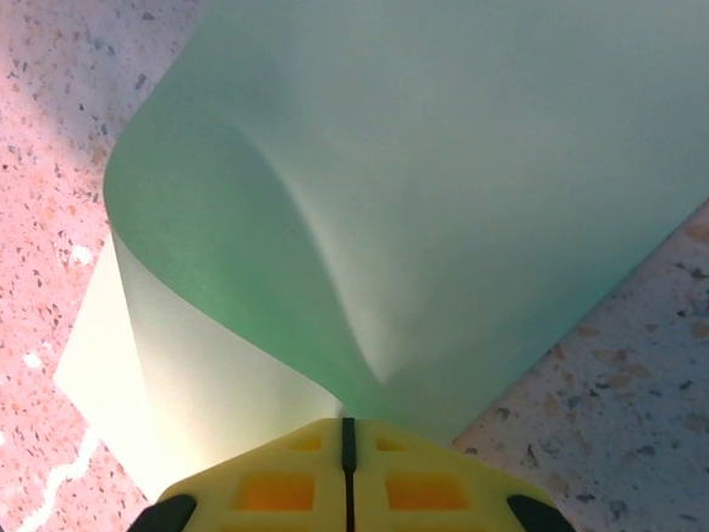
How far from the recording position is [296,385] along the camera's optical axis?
10.8 cm

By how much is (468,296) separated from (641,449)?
3.7 cm

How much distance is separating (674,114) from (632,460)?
5.4cm

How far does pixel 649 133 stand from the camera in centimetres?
7.0

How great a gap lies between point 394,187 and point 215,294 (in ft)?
0.17

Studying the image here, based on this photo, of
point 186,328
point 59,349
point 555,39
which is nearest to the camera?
point 555,39

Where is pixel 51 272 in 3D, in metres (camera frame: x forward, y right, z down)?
(0.141, -0.091, 0.002)

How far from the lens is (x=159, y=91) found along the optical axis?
0.11 metres

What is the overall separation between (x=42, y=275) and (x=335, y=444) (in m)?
0.12

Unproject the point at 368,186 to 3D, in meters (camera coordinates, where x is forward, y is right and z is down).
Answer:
(0.091, 0.003, -0.015)

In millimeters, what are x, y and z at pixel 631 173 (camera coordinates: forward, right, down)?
(72, 41, -14)

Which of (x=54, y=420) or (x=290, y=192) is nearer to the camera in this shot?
(x=290, y=192)

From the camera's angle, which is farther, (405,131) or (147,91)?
(147,91)

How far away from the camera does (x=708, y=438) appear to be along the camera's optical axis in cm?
7.3

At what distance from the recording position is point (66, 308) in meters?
0.14

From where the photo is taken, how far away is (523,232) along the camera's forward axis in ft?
0.26

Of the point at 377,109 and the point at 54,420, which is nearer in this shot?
the point at 377,109

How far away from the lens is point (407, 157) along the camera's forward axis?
86mm

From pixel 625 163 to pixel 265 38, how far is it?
0.227 feet

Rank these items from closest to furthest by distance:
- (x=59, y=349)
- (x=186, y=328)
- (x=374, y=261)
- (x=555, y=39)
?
(x=555, y=39) < (x=374, y=261) < (x=186, y=328) < (x=59, y=349)

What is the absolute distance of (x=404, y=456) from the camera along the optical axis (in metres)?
0.07

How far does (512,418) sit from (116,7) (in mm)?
125

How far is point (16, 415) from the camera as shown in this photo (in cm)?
16.7
